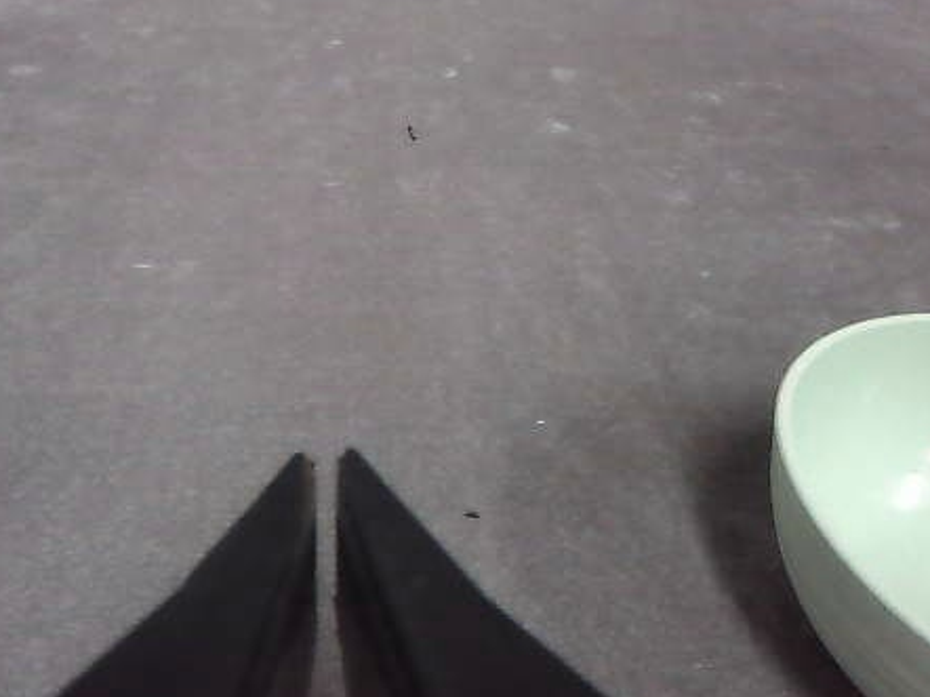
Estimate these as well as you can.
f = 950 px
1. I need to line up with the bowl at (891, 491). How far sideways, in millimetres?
Roughly 159 millimetres right for the bowl at (891, 491).
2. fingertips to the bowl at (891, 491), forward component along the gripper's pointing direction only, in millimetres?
Roughly 126 millimetres ahead of the tips.
